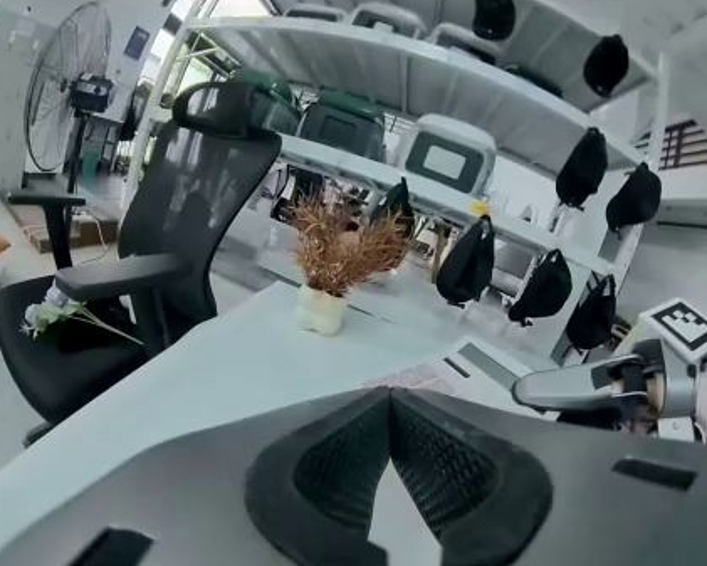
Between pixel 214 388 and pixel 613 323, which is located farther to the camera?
pixel 613 323

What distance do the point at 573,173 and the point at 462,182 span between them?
1.116 ft

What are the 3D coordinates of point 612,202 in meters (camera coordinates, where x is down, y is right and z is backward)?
(-0.251, 0.818, -0.544)

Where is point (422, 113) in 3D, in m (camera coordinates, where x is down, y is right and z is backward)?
(-0.845, 0.327, -1.075)

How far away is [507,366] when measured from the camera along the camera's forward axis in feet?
0.675

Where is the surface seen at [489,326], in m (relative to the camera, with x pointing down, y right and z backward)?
(0.183, 0.544, -0.930)

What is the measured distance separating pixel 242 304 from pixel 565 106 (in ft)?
3.422

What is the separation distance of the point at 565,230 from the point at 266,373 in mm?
1503

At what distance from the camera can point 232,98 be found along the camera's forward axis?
1.993 feet

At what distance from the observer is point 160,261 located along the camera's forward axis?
40.5 centimetres

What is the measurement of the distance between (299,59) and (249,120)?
62.1 centimetres

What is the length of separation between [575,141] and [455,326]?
833mm

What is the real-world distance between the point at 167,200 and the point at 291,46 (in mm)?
779

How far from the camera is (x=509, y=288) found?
1.551 meters

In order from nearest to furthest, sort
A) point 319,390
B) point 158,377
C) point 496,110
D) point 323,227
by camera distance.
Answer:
1. point 158,377
2. point 319,390
3. point 323,227
4. point 496,110

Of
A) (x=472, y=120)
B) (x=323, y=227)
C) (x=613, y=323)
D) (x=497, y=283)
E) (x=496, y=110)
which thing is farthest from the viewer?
(x=497, y=283)

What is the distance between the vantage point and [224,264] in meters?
1.622

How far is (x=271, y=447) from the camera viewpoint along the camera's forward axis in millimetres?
66

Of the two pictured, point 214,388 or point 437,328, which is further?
point 437,328

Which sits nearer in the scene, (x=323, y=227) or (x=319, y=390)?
(x=319, y=390)

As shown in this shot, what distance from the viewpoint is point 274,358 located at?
0.362 m

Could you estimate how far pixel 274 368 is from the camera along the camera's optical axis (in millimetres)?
342

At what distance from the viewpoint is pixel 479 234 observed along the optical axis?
639mm
